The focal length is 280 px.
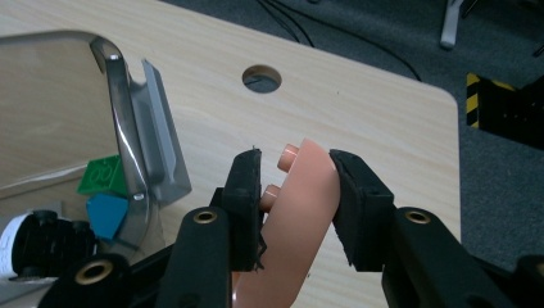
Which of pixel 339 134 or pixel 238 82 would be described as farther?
pixel 238 82

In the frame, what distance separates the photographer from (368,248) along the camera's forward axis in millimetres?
77

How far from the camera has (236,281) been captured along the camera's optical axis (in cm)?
8.5

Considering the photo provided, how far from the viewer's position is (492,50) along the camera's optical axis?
59.04 inches

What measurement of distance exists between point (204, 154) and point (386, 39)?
1.478 meters

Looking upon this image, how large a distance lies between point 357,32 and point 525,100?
818 mm

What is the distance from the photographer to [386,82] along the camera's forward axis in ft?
1.213

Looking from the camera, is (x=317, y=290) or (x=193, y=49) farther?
(x=193, y=49)

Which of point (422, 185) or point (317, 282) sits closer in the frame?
point (317, 282)

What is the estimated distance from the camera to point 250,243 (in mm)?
76

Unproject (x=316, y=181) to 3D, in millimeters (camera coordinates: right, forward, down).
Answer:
(14, 90, 9)

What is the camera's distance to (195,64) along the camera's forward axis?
351 mm

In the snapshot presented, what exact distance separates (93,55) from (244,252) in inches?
6.89

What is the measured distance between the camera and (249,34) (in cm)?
39.1

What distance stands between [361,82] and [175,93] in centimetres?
23.4

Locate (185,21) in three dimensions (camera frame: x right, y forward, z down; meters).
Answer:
(-0.121, 0.391, -0.187)

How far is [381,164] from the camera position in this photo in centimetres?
30.4

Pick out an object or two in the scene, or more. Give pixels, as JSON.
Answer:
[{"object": "clear bin", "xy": [137, 148]}]
